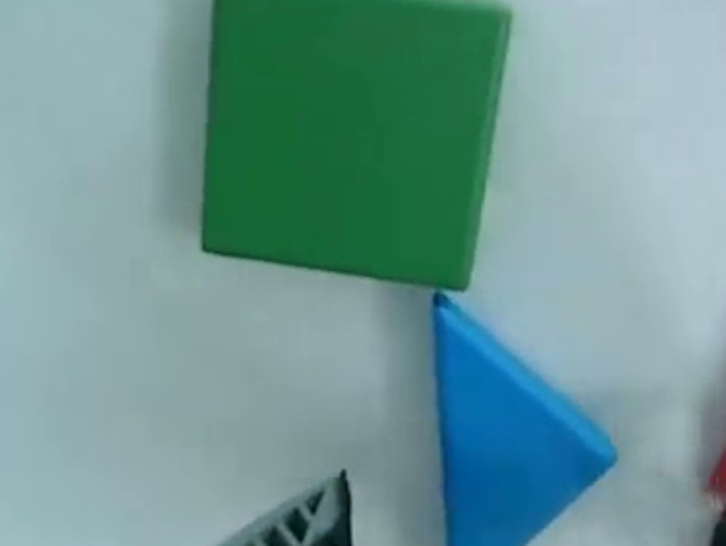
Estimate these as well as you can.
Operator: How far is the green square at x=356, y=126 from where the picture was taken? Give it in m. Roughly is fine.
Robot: 0.11 m
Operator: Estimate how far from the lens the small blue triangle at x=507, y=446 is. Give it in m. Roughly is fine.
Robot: 0.12 m
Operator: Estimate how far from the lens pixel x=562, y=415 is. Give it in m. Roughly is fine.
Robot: 0.12 m
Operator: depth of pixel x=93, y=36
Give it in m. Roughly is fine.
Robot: 0.12 m
